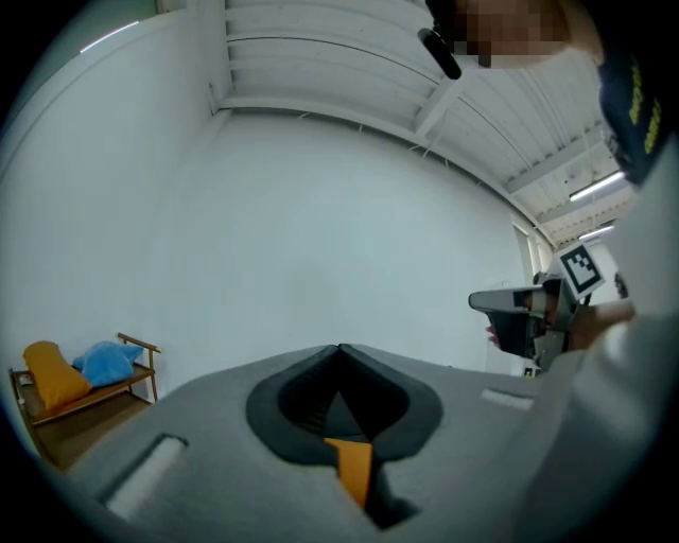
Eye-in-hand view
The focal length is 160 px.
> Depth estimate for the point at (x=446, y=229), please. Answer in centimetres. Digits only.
122.5
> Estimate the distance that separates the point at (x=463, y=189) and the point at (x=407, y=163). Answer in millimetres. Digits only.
800
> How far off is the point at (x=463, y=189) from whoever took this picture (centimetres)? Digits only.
147.7
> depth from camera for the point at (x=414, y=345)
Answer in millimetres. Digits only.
931
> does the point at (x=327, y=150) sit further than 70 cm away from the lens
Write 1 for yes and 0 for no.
1
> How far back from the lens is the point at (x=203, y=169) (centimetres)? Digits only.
82.6
